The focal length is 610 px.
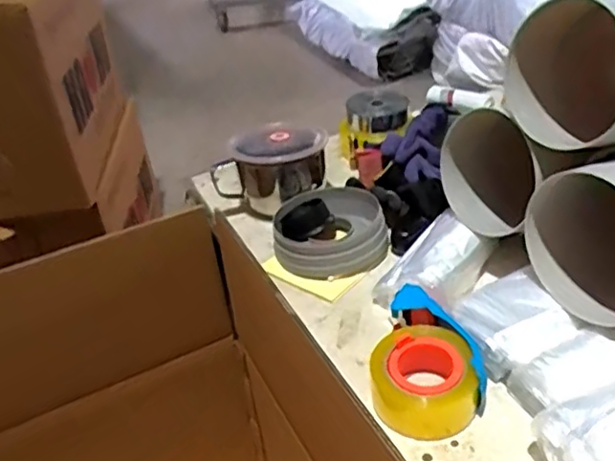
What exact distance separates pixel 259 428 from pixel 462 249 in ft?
1.83

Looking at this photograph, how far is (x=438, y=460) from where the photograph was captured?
568 millimetres

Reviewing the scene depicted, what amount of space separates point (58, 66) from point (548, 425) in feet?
2.79

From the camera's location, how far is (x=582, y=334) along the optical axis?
2.011ft

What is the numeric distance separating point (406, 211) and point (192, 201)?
0.34 m

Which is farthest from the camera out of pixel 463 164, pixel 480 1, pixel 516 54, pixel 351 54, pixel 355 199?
pixel 351 54

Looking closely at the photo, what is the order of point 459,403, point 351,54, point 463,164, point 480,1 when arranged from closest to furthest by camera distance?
point 459,403
point 463,164
point 480,1
point 351,54

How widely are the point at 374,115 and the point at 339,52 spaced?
5.567 ft

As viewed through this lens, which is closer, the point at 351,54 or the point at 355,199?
the point at 355,199

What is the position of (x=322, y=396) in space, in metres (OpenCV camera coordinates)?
(0.016, 0.173, 0.640)

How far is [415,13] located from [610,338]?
6.504 feet

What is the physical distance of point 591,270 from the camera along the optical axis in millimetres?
596

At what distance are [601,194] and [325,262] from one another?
1.113 ft

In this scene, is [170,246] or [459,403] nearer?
[459,403]

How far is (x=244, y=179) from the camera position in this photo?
2.845ft

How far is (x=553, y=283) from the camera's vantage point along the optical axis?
0.63m

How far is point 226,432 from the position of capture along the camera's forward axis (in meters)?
1.06

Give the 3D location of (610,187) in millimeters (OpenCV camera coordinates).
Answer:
(281, -39, 560)

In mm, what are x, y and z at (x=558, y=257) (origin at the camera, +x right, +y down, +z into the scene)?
(260, 28, 628)

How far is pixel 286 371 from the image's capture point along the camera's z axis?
644mm

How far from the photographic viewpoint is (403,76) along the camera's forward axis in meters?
2.60

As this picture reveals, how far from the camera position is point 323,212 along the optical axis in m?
0.83

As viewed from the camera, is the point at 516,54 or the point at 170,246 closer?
the point at 516,54
